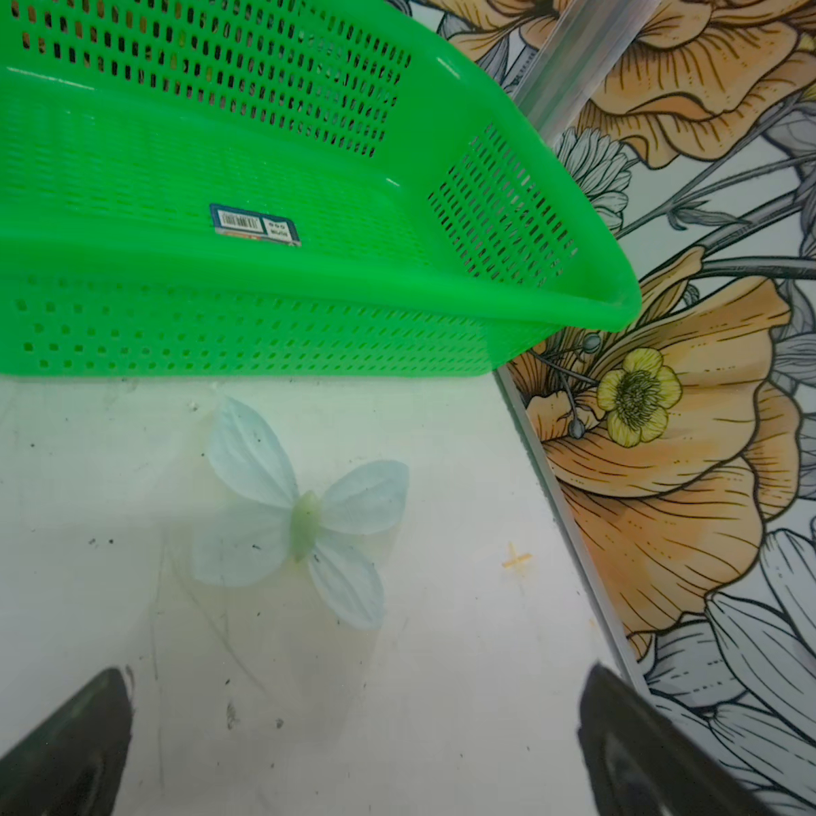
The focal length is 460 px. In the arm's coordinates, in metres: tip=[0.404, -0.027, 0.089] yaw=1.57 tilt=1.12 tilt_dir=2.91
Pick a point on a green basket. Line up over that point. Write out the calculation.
Green basket: at (52, 154)
Spot straight below the gripper: (248, 724)
Error right in the image: about -0.135 m
Error up in the image: about 0.239 m
Image right, in the arm's axes = (cos(yaw), sin(yaw)) = (cos(1.57), sin(1.57)) = (0.001, 1.000)
Image up, in the arm's axes = (-sin(yaw), cos(yaw)) = (-1.000, 0.001)
Move = error right * image right + error up * image up = -0.135 * (0.001, 1.000) + 0.239 * (-1.000, 0.001) = (-0.239, -0.135) m
New position = tip + move = (0.404, -0.027) + (-0.239, -0.135) = (0.165, -0.162) m
Distance to move = sqrt((-0.239)^2 + (-0.135)^2) = 0.274 m
Lined up already (within 0.02 m)? 0.274 >= 0.02, so no
